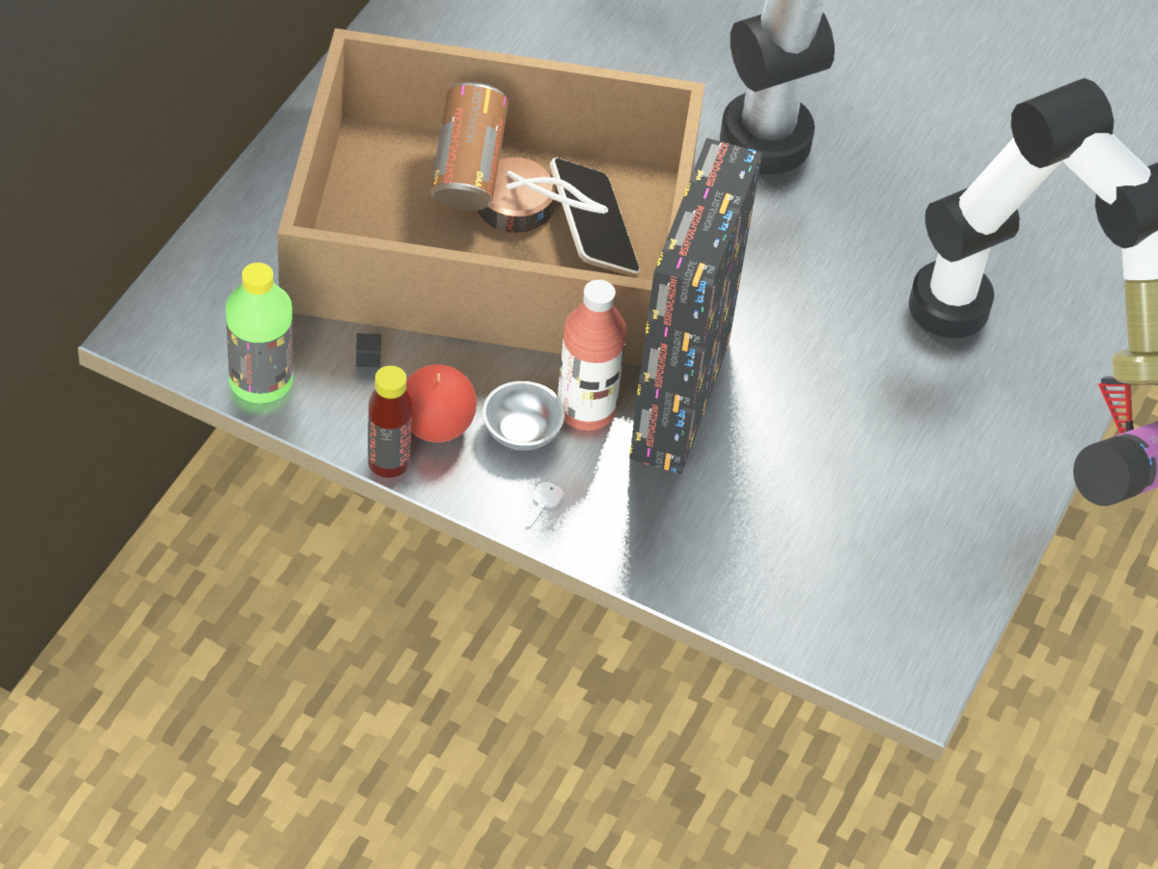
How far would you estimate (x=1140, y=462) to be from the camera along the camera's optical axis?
2.619 m

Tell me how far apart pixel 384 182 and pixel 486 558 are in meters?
0.777

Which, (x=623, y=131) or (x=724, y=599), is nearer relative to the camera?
(x=724, y=599)

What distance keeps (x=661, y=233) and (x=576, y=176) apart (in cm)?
11.0

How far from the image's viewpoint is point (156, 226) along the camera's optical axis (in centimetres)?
330.7

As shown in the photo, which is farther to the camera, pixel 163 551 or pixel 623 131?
pixel 163 551

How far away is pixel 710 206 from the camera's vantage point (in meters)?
2.643

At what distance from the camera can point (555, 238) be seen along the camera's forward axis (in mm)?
2986

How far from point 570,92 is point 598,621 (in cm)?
86.1

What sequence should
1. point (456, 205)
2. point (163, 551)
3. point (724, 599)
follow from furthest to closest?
1. point (163, 551)
2. point (456, 205)
3. point (724, 599)

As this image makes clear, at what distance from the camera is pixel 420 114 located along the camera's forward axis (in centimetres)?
305.7

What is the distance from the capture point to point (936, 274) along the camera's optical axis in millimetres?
2911

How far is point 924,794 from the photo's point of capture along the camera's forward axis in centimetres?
348.2

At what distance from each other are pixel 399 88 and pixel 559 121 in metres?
0.177

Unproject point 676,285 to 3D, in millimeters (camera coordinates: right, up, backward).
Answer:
(91, 138, -2593)

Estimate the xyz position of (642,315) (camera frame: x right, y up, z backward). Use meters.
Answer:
(0.064, 0.120, -2.826)

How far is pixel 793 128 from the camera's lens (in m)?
3.062
